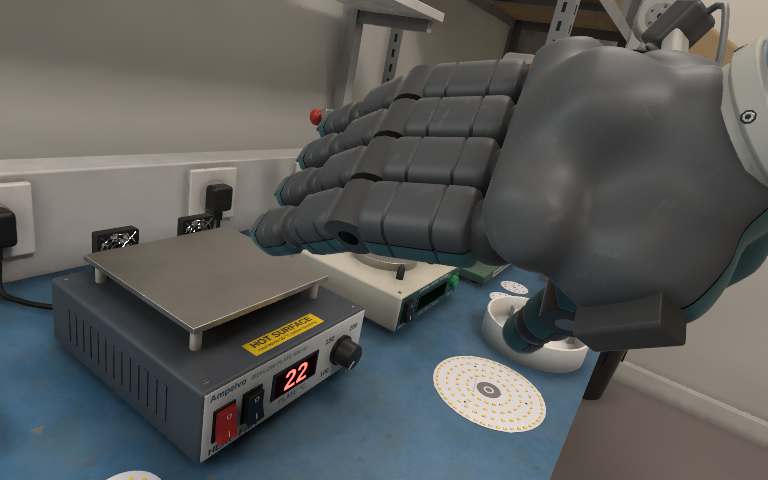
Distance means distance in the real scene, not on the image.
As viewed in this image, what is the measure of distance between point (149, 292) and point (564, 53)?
352 mm

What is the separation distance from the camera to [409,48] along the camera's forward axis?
4.399ft

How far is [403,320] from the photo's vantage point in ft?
1.889

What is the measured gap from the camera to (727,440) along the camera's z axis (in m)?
1.786

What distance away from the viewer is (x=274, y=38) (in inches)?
36.55

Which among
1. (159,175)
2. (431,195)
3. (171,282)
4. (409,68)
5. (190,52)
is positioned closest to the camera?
(431,195)

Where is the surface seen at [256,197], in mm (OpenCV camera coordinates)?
(-221, -74, 800)

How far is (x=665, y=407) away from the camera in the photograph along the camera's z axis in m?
1.917

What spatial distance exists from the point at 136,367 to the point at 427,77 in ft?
1.017

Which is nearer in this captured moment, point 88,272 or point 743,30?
point 88,272

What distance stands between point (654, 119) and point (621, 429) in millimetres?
1916

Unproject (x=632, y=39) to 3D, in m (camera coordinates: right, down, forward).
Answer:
(0.958, -0.773, 1.783)

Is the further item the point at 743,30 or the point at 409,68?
the point at 743,30

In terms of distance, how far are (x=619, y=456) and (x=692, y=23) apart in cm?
173.1

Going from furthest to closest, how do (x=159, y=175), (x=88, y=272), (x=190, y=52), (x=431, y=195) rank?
(x=190, y=52)
(x=159, y=175)
(x=88, y=272)
(x=431, y=195)

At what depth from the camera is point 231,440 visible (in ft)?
1.205

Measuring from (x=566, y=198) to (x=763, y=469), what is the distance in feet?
7.112

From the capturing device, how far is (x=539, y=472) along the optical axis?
0.413m

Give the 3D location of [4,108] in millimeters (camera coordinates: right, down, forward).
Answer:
(-497, -172, 605)

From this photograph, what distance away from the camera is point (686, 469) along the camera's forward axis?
1.587 m

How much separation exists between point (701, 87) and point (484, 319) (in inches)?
20.11

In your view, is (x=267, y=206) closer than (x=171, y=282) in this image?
No

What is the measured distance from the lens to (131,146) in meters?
0.762
